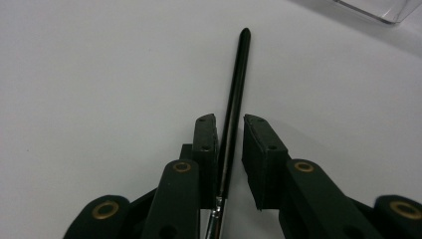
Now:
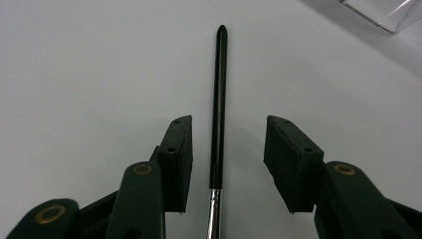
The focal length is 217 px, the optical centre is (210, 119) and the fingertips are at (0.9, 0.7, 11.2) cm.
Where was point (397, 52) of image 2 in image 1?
[403, 41]
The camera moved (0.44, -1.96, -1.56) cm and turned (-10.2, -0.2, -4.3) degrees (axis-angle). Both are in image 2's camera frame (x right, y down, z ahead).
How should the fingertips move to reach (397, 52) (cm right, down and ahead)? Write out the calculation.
Same point in image 1: (403, 41)
Lens distortion: small
Corrected for the turn = (403, 41) rotated by (10.2, 0.2, 4.3) degrees = (427, 10)
Disparity in y = 10 − 52 = -42 px
Pixels from centre = 10 − 119 = -109 px
Depth = (focal length × move down − pixels from centre × move ahead) ÷ disparity = (217 × (-1.96) − (-109) × (-1.56)) ÷ (-42) = (-425.32 − 170.04) ÷ (-42) = -595.36 ÷ (-42) = 14.2 cm
Right of the camera ≈ 12.4 cm
Down from the camera ≈ -4.4 cm
From the fingertips = (right, down, depth) − fingertips = (12.4, -4.4, 14.2) − (0.9, 0.7, 11.2) = (11.5, -5.1, 3.0) cm
Between the fingers? no
